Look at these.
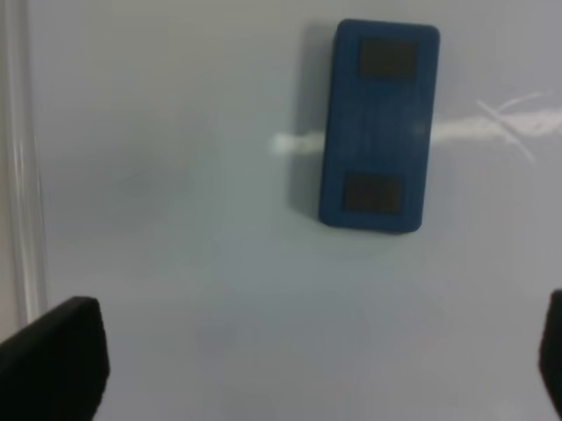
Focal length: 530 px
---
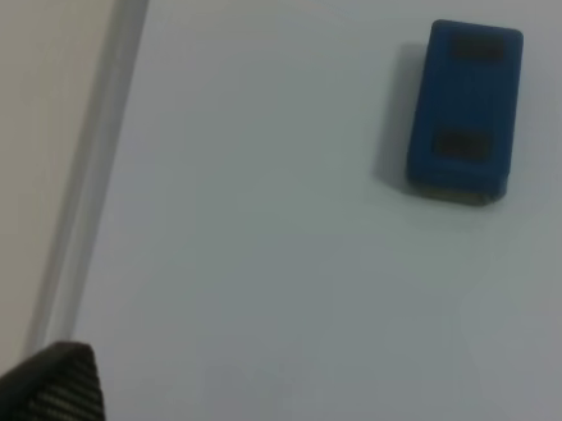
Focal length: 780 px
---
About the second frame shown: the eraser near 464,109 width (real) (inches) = 2.1
